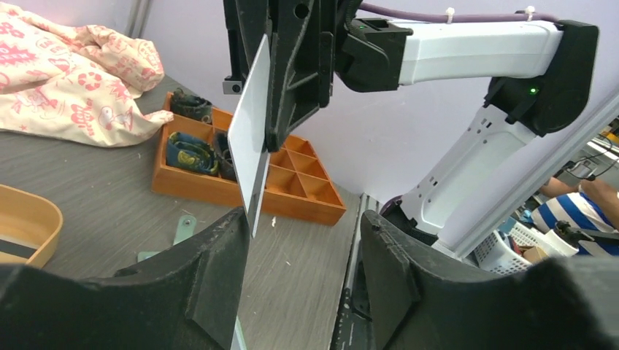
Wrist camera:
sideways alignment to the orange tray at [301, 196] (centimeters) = 1.1 to the left
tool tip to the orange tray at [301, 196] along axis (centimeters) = 27.3
